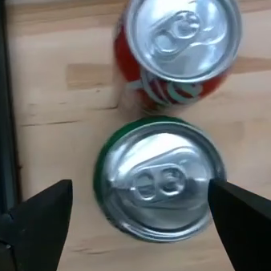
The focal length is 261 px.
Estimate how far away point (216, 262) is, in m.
0.235
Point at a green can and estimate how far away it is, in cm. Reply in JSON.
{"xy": [158, 180], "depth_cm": 11.1}
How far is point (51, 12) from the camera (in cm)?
24.5
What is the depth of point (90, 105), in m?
0.241
